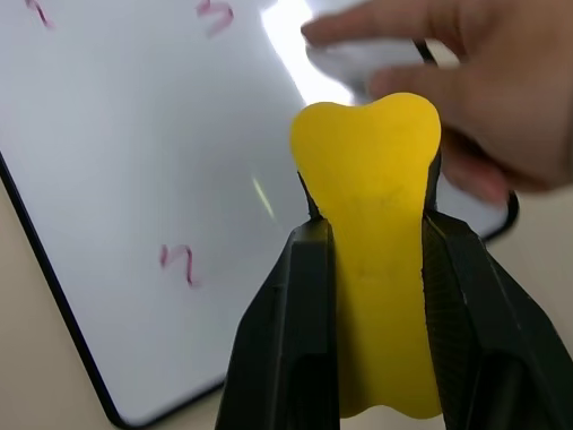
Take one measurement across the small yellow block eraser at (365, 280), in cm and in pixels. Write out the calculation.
Physical size ≈ 6.2 cm
Edge pixels: (365, 105), (365, 409)
Size in the image = 409 − 105 = 304 px
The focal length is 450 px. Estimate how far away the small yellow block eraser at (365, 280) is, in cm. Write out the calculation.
Depth = focal length × physical size ÷ size in the image = 450 × 6.2 ÷ 304 = 9.2 cm
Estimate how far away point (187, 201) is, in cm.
20.6
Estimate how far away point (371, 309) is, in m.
0.09
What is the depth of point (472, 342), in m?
0.06
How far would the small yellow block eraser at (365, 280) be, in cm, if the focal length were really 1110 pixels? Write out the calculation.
Depth = focal length × physical size ÷ size in the image = 1110 × 6.2 ÷ 304 = 22.6 cm
